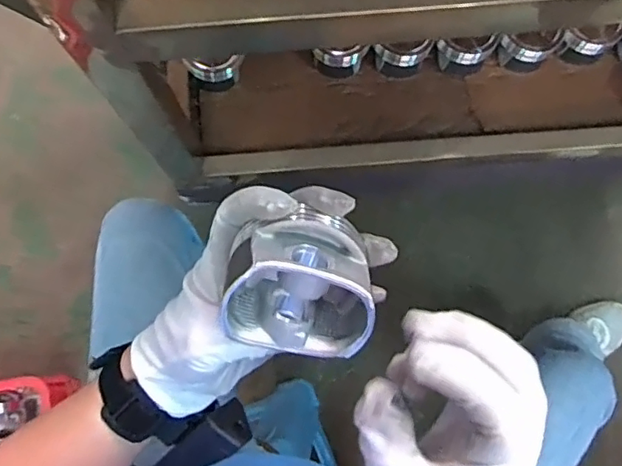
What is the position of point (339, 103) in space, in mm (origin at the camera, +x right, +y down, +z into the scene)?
(36, -160, 706)

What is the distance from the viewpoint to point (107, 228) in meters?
0.729

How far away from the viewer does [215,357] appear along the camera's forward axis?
0.305 metres

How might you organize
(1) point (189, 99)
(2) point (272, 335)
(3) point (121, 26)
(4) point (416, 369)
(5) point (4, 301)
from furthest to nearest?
(5) point (4, 301)
(1) point (189, 99)
(3) point (121, 26)
(2) point (272, 335)
(4) point (416, 369)

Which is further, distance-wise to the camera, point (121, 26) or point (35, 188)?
point (35, 188)

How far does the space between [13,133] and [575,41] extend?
1.089 meters

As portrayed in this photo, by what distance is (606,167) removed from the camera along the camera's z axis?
1120 millimetres

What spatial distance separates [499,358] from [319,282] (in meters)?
0.089

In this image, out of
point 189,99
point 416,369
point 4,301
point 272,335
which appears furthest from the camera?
point 4,301

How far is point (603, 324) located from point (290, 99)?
2.600ft

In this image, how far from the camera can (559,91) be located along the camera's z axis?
71.7 cm

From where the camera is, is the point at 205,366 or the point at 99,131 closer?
the point at 205,366

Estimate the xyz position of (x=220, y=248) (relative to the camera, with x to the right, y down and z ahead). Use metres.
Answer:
(-0.049, 0.009, 0.311)

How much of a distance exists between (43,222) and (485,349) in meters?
1.136

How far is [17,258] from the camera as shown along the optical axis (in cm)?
117.5

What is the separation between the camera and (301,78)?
708mm

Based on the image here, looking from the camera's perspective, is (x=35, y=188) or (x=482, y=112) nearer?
(x=482, y=112)

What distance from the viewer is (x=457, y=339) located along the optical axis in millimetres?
249

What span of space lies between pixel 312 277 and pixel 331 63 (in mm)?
482

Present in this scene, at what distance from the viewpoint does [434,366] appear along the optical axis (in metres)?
0.242

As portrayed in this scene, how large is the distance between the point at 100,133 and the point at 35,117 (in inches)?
5.64

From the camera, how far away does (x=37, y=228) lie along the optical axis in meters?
1.186

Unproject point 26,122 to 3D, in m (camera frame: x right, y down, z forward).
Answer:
(-0.607, -0.236, 1.218)
